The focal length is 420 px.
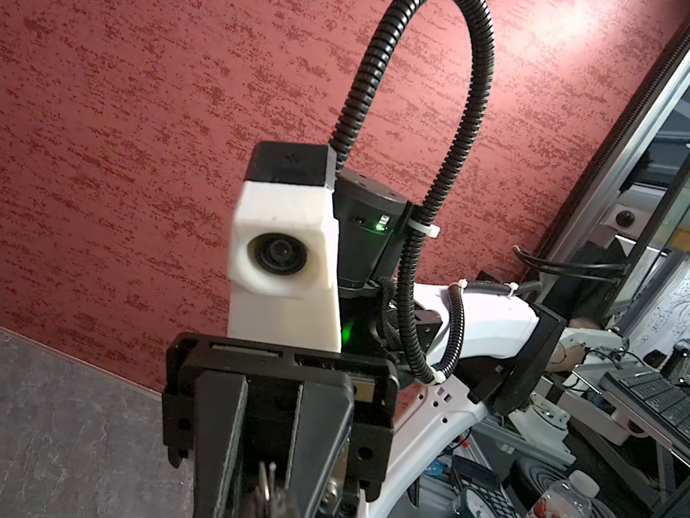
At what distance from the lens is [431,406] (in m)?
0.502

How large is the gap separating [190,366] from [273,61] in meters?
0.572

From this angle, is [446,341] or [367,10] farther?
[367,10]

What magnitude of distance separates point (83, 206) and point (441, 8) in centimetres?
62.3

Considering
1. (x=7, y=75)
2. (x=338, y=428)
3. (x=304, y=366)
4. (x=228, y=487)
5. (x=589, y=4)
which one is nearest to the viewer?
(x=228, y=487)

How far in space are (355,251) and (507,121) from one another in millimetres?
572

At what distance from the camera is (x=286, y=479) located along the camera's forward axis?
0.139 m

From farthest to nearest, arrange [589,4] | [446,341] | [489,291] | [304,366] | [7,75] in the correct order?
1. [589,4]
2. [7,75]
3. [489,291]
4. [446,341]
5. [304,366]

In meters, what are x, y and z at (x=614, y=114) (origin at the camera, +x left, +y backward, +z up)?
(-0.399, -0.747, 0.205)

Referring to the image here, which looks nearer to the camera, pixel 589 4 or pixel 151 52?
pixel 151 52

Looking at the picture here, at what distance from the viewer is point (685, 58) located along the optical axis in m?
0.703

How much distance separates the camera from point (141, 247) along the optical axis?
0.689m

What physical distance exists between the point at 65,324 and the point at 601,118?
3.121 ft

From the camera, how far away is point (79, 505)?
1.525 feet

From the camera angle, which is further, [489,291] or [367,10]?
[367,10]

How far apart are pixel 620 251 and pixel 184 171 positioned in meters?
0.690

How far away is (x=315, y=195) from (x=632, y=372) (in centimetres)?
76.0

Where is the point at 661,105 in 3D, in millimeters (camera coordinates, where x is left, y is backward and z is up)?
(-446, -721, 206)

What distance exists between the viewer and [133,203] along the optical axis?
0.665 metres

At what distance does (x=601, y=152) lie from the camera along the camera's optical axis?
75.6cm

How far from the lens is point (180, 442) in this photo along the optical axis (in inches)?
7.23

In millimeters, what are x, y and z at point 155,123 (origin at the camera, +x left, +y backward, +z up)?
(300, -636, 200)

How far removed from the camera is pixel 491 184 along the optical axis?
74.9 cm
